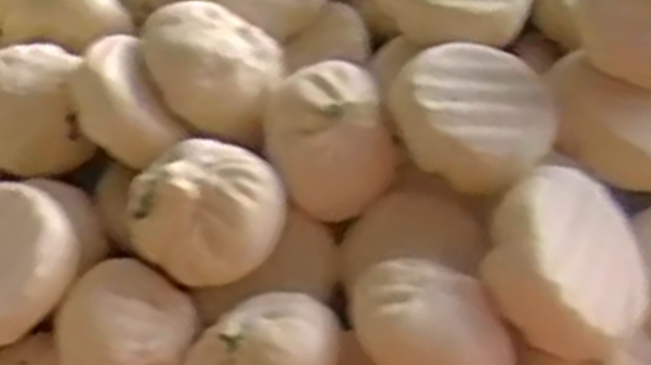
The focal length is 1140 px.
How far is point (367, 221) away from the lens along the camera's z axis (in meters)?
0.581

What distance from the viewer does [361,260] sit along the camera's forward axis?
1.883 ft

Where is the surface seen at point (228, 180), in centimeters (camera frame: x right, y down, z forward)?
(-4.5, -0.1, 53.2)

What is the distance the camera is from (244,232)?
0.531 metres

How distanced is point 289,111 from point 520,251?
13.1 cm

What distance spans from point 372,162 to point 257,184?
59mm

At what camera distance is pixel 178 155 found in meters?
0.544

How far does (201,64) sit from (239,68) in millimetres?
19

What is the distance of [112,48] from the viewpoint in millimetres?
588

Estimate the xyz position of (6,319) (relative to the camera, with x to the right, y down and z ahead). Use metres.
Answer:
(-0.147, 0.063, 0.514)

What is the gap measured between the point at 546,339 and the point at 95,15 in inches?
12.07

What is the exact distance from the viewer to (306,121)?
554mm

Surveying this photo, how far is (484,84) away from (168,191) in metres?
0.162

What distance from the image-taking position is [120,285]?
0.536 meters

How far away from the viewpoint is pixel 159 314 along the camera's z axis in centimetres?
53.2

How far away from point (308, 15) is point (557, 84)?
152 mm

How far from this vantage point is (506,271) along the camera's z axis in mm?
515

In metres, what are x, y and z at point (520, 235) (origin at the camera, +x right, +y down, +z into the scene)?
(0.086, 0.024, 0.515)
